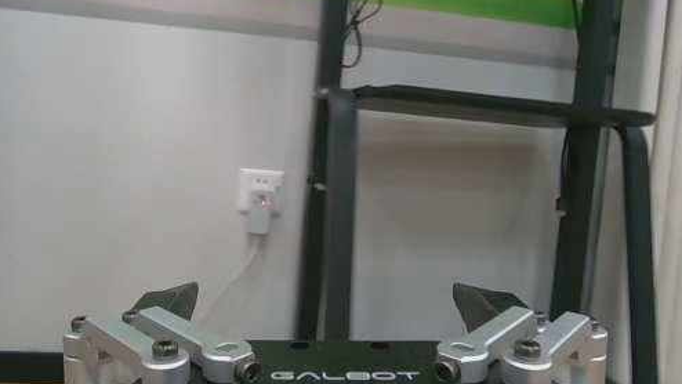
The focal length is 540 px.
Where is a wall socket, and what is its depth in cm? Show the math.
Location: (253, 178)
Edges: (238, 190), (281, 191)
Size in the image = sqrt((281 - 238)^2 + (191 - 190)^2) = 43 px
Physical size ≈ 8.1 cm
Depth = focal length * physical size / size in the image = 540 * 8.1 / 43 = 101.7 cm
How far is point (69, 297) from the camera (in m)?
1.00
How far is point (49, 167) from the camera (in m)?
0.98
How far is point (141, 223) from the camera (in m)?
1.01
